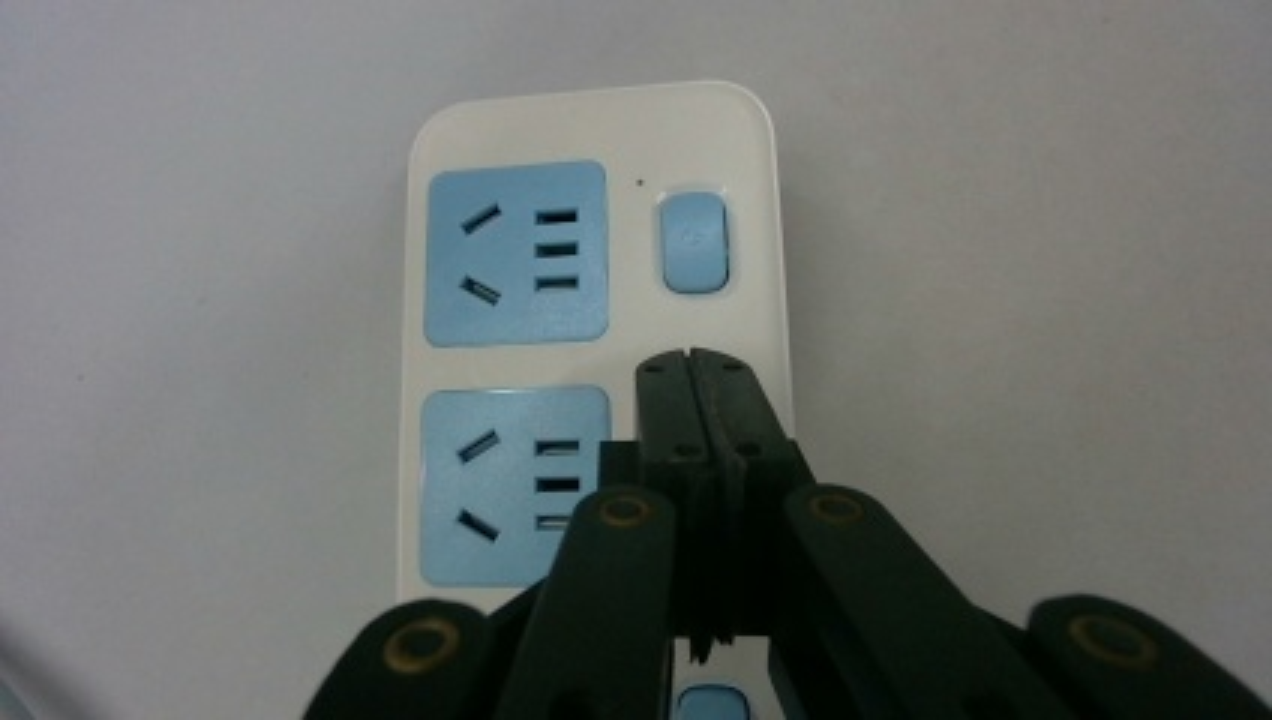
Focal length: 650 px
measured depth of the white power strip: 12 cm
the blue switch actual length: 2 cm
the blue switch depth from viewpoint: 12 cm
